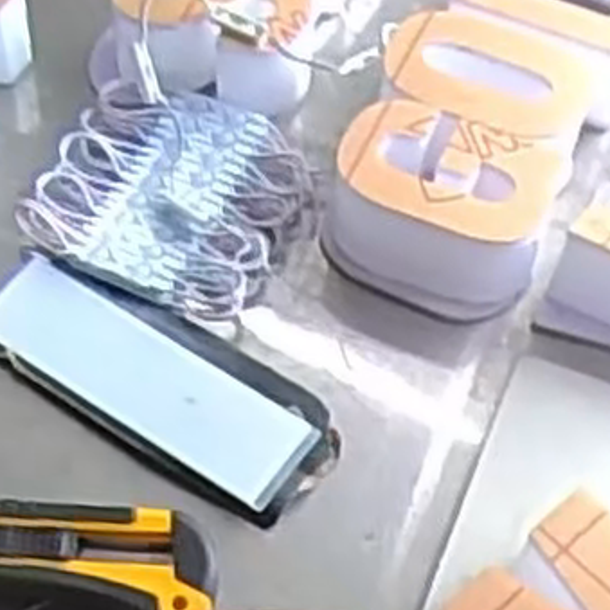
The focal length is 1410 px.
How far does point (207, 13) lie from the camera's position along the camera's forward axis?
589mm

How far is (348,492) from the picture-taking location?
51.3 cm

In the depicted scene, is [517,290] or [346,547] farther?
[517,290]

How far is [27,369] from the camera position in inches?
20.91

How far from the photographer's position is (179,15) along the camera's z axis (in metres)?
0.59

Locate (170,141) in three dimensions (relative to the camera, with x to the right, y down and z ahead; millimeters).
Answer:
(-57, -68, 591)

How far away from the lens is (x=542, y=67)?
1.945 feet

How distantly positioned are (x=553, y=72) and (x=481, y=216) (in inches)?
3.56

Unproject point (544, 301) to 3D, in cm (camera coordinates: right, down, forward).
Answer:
(9.6, -0.1, 56.5)

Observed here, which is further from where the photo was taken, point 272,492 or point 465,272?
point 465,272

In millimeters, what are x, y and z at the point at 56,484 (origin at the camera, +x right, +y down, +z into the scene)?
(-91, 66, 511)

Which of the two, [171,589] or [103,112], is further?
[103,112]

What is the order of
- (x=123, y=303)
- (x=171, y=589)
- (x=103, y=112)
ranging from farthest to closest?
1. (x=103, y=112)
2. (x=123, y=303)
3. (x=171, y=589)

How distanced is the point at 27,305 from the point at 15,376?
0.095 ft

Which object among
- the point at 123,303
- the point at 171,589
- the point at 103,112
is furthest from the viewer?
the point at 103,112

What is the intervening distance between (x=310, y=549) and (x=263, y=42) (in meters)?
0.21

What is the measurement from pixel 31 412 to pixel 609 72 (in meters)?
0.28

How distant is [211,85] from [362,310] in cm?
12.1

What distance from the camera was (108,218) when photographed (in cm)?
56.7

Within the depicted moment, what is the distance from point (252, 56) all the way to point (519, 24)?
114 mm

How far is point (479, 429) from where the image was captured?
1.766ft

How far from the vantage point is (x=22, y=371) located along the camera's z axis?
1.744 feet

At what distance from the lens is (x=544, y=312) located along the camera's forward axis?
1.853 feet
